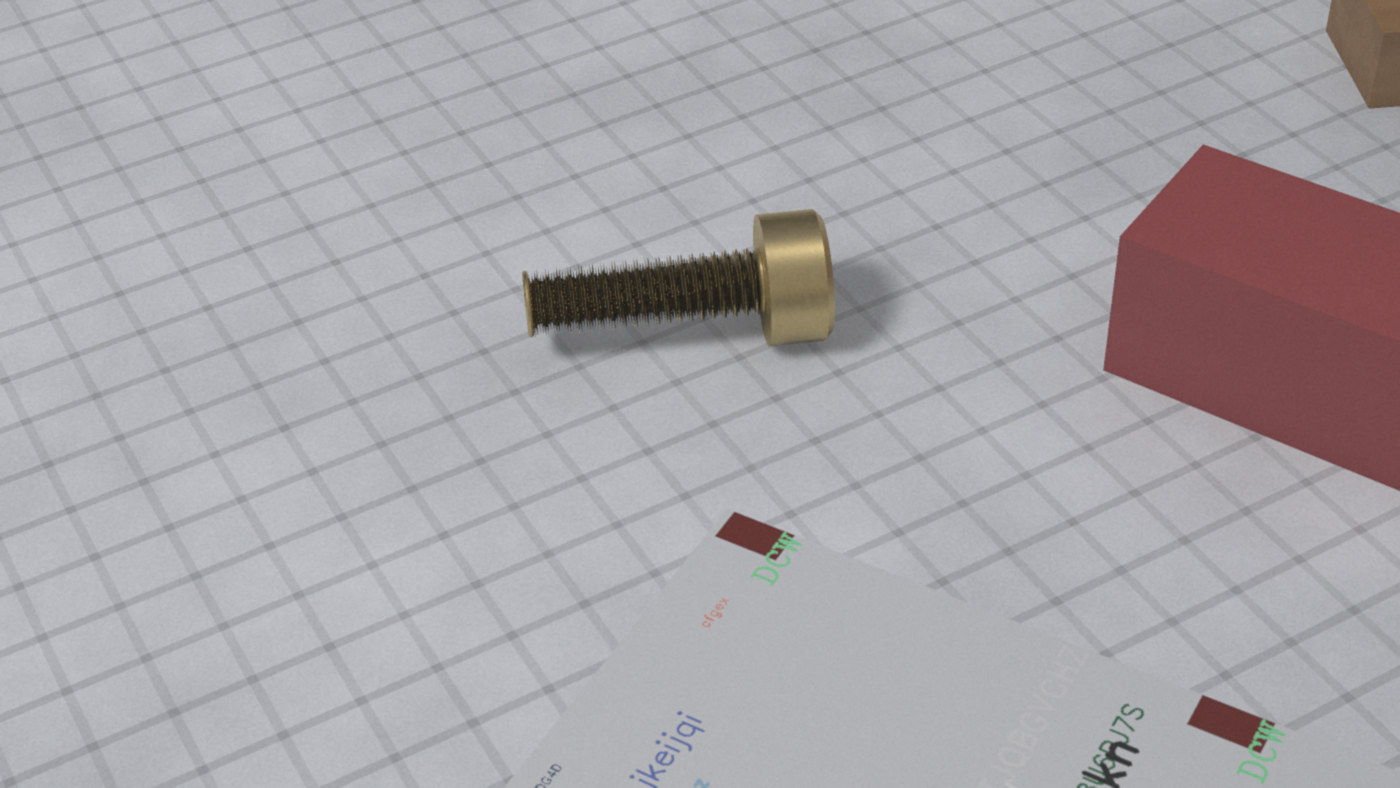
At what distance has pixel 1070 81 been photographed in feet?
1.917

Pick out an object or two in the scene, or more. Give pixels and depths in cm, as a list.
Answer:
- bolt (714, 284): 49.7 cm

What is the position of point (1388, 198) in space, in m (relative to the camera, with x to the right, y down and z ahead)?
(0.171, -0.048, 0.542)

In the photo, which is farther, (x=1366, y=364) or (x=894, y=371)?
(x=894, y=371)

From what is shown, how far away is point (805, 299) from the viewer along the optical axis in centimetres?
48.8

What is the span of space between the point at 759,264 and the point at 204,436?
0.429 ft

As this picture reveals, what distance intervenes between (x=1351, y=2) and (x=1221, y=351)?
5.94 inches

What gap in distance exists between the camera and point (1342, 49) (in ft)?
1.921

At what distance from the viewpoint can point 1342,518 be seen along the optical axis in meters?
0.461

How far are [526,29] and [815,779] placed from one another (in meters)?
0.292

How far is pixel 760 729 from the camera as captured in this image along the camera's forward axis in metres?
0.393

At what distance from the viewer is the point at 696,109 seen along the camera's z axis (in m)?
0.580

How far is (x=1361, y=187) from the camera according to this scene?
546 millimetres

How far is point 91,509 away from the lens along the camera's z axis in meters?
0.474

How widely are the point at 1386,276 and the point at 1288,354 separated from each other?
2.6cm

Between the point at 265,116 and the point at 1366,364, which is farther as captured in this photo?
the point at 265,116

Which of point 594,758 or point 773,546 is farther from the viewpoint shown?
point 773,546

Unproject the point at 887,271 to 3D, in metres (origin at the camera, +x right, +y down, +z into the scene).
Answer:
(0.045, -0.030, 0.527)
